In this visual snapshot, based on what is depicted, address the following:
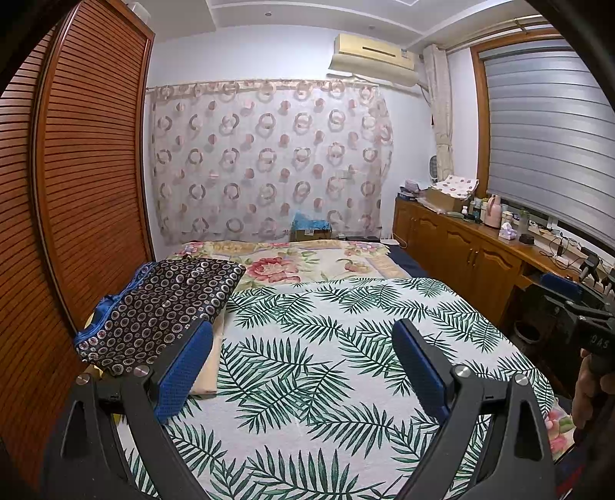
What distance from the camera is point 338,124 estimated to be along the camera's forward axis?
6.125ft

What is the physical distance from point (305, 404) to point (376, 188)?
7.051 ft

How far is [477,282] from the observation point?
1224 mm

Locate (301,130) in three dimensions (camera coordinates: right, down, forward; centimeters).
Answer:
(0.6, -112.5, 185.9)

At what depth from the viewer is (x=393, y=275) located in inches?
45.10

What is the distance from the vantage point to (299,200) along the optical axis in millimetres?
2099

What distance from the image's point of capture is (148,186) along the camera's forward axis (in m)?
1.813

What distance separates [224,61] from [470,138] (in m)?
2.271

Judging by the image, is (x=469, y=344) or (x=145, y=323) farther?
(x=469, y=344)

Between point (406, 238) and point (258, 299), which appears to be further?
point (406, 238)

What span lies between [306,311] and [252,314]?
10.4cm

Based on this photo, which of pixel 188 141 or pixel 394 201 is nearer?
pixel 188 141

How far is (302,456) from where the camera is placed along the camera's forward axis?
196 millimetres

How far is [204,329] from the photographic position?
0.351ft

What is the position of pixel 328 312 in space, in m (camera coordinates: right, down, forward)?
(0.051, 0.102, 0.445)

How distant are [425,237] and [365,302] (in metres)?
1.608

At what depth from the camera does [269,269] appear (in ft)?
3.910
